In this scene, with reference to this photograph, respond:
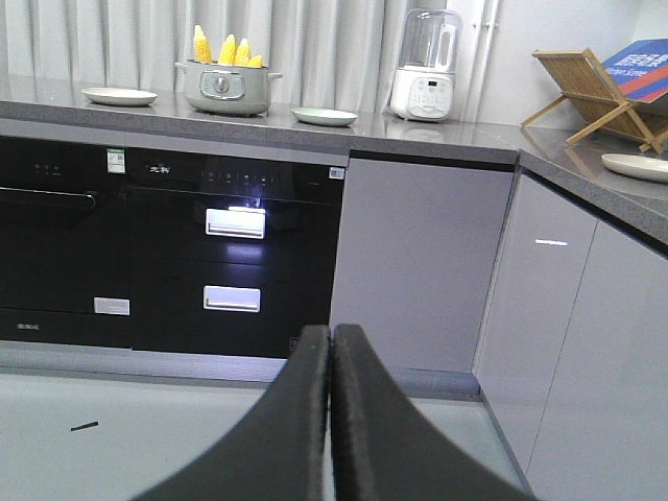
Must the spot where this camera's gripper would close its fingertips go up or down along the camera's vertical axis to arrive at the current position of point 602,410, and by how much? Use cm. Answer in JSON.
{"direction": "down", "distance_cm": 29.0}

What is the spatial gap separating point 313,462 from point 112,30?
2.093 metres

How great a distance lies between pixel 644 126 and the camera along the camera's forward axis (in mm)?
1506

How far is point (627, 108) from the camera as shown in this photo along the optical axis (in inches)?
58.95

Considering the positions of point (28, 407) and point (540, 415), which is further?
point (28, 407)

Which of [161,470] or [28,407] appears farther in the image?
[28,407]

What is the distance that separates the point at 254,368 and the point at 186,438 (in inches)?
11.80

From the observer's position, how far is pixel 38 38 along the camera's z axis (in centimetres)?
188.7

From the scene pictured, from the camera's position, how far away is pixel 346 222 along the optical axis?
146.7 centimetres

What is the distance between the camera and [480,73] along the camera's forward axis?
1.935m

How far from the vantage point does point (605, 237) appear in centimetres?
97.8

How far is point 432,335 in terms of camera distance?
5.281 feet

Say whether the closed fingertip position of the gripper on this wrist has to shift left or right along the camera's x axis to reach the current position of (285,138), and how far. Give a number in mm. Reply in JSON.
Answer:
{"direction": "left", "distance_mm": 129}

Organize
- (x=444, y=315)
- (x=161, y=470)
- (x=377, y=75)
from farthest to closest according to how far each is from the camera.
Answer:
1. (x=377, y=75)
2. (x=444, y=315)
3. (x=161, y=470)

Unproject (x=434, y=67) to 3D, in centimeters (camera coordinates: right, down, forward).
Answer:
(34.5, -57.3, 179.4)

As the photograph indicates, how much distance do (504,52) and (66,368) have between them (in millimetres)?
1837

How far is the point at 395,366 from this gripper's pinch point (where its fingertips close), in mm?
1588

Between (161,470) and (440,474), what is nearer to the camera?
(440,474)

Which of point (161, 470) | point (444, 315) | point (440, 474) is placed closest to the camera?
point (440, 474)

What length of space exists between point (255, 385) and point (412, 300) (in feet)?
1.873

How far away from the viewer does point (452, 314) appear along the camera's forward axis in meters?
1.585

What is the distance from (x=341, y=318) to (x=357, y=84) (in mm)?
905

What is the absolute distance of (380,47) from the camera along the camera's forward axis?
1912mm

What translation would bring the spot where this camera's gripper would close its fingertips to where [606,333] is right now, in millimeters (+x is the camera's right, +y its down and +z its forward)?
(496, 152, 834)

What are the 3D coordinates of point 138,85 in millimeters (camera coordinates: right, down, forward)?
(-728, -553, 1942)

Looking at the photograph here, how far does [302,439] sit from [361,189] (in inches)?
54.02

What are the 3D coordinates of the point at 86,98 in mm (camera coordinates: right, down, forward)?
(-711, -388, 1501)
